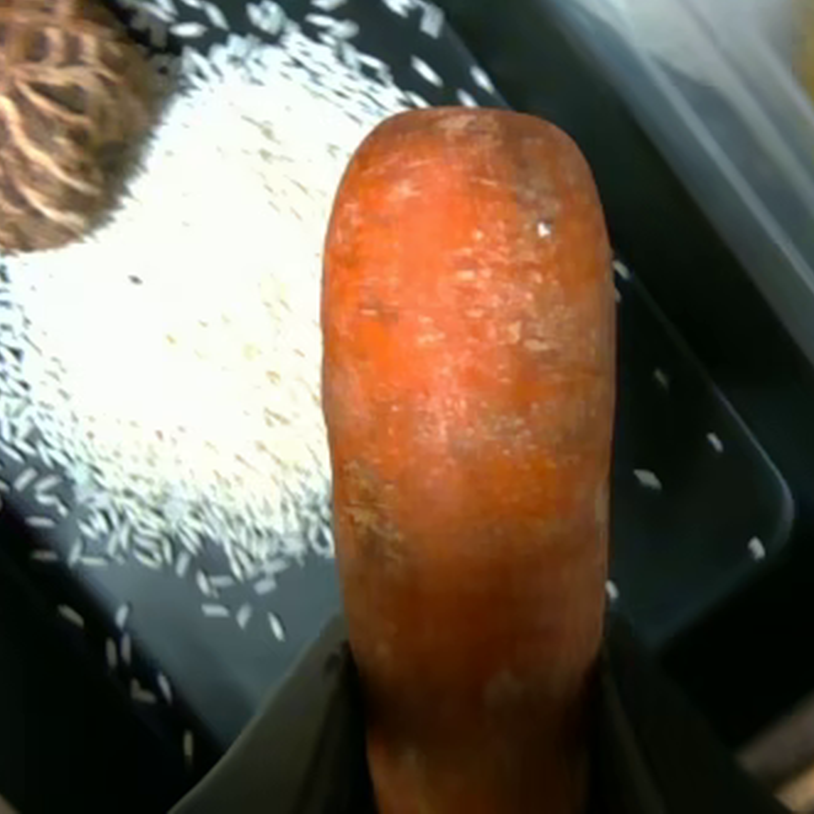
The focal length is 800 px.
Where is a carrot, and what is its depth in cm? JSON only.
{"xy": [468, 281], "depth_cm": 7.3}
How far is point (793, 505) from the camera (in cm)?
20.9
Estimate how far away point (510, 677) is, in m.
0.077
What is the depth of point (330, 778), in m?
0.064
